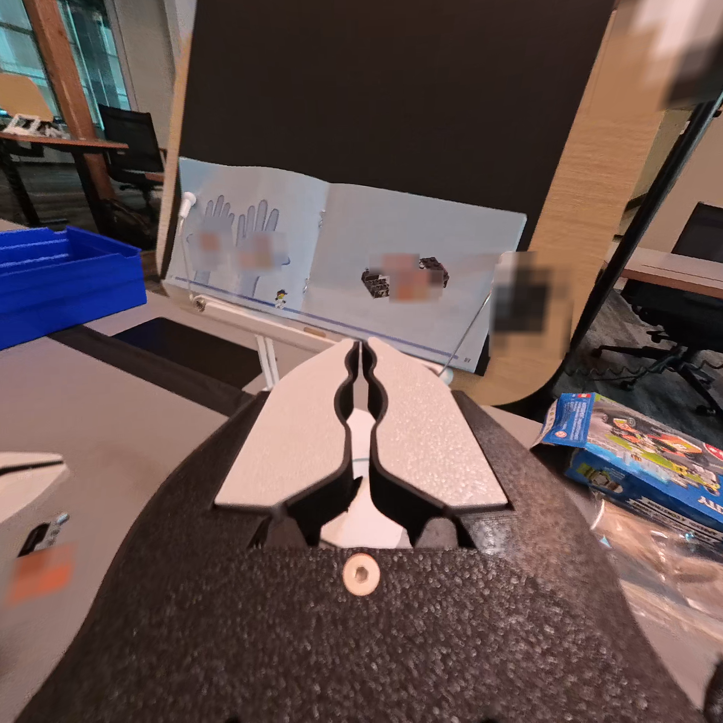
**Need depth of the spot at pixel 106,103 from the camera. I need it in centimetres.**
The depth is 448.2cm.

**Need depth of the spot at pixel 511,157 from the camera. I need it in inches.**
Close to 7.4in.

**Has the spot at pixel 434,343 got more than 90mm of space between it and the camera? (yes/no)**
yes

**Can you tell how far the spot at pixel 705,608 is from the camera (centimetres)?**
I'd say 25.5cm.

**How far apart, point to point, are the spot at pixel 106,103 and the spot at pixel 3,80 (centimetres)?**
Somewhere around 343.0cm.

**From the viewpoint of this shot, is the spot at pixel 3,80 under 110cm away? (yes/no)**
no

